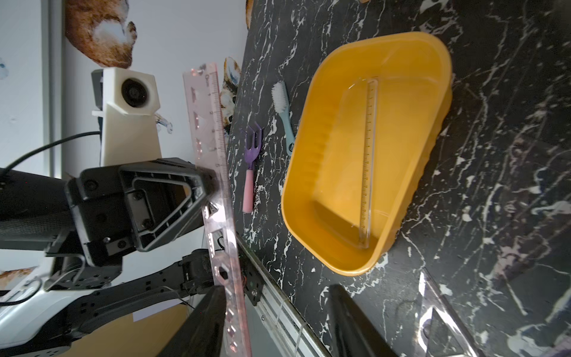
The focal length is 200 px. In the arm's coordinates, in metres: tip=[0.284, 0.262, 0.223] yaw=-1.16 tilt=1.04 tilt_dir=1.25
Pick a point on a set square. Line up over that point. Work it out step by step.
Set square: pixel (439, 315)
Going straight down, the gripper lands at: (426, 249)
Gap right in the image ≈ 0.006 m
Gap up in the image ≈ -0.061 m
Image right, in the arm's axes = (cos(yaw), sin(yaw)) = (cos(-1.16), sin(-1.16)) = (0.399, -0.917)
Image up, in the arm's axes = (-sin(yaw), cos(yaw)) = (0.917, 0.399)
Move = gap right × image right + gap up × image up = 0.006 × (0.399, -0.917) + (-0.061) × (0.917, 0.399) = (-0.054, -0.030) m
Goal = tip + move = (0.284, 0.262) + (-0.054, -0.030) = (0.230, 0.232) m
Length of the move = √((-0.054)² + (-0.030)²) = 0.062 m
Lined up already (within 0.02 m)? 0.062 ≥ 0.02, so no
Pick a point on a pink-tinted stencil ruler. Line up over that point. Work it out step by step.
Pink-tinted stencil ruler: pixel (205, 108)
Going straight down, the gripper lands at: (426, 249)
Gap right in the image ≈ -0.052 m
Gap up in the image ≈ 0.102 m
Image right, in the arm's axes = (cos(yaw), sin(yaw)) = (cos(-1.16), sin(-1.16)) = (0.399, -0.917)
Image up, in the arm's axes = (-sin(yaw), cos(yaw)) = (0.917, 0.399)
Move = gap right × image right + gap up × image up = -0.052 × (0.399, -0.917) + 0.102 × (0.917, 0.399) = (0.073, 0.088) m
Goal = tip + move = (0.284, 0.262) + (0.073, 0.088) = (0.357, 0.350) m
Length of the move = √(0.073² + 0.088²) = 0.114 m
Lined up already (within 0.02 m)? 0.114 ≥ 0.02, so no
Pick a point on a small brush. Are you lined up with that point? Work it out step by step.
Small brush: pixel (282, 108)
Going straight down, the gripper lands at: (426, 249)
Gap right in the image ≈ -0.226 m
Gap up in the image ≈ 0.242 m
Image right, in the arm's axes = (cos(yaw), sin(yaw)) = (cos(-1.16), sin(-1.16)) = (0.399, -0.917)
Image up, in the arm's axes = (-sin(yaw), cos(yaw)) = (0.917, 0.399)
Move = gap right × image right + gap up × image up = -0.226 × (0.399, -0.917) + 0.242 × (0.917, 0.399) = (0.132, 0.304) m
Goal = tip + move = (0.284, 0.262) + (0.132, 0.304) = (0.416, 0.566) m
Length of the move = √(0.132² + 0.304²) = 0.331 m
Lined up (within 0.02 m)? 0.331 ≥ 0.02, so no
